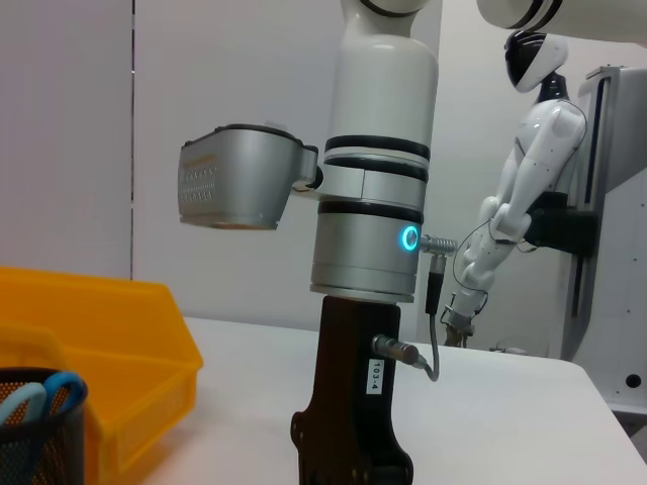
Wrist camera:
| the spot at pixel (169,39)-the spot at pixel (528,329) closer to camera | spot at pixel (169,39) |
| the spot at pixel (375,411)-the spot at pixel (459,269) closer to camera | spot at pixel (375,411) |
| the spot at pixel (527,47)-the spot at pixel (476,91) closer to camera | spot at pixel (527,47) |
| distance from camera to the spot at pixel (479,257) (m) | 1.91 |
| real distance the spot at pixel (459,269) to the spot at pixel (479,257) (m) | 0.14 |
